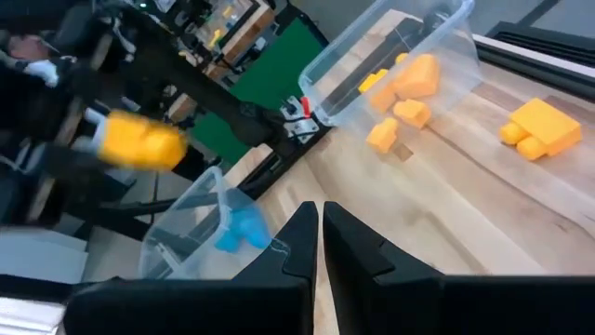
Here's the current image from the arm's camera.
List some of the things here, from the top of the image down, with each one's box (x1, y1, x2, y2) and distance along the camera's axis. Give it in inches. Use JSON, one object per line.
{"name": "clear plastic bin", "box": [299, 0, 481, 137], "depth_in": 23.3}
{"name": "clear plastic bin", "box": [139, 167, 271, 279], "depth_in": 28.6}

